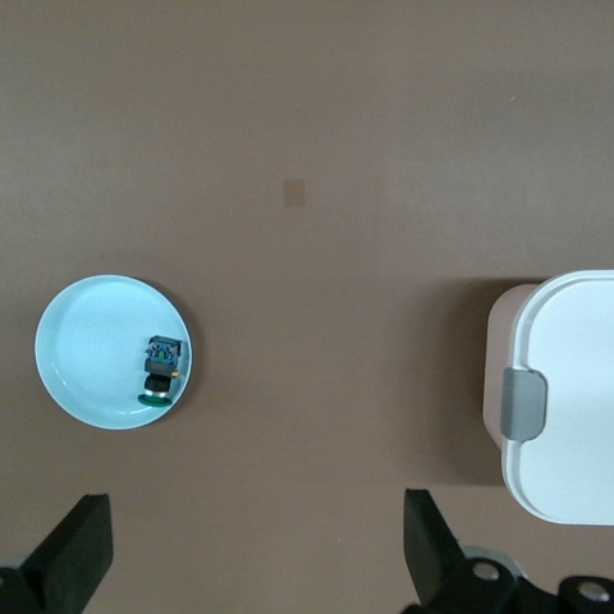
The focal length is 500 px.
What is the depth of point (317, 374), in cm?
59.6
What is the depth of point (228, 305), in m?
0.587
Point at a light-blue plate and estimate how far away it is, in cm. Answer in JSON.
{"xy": [99, 325], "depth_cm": 59.0}
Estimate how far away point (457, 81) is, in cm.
54.7
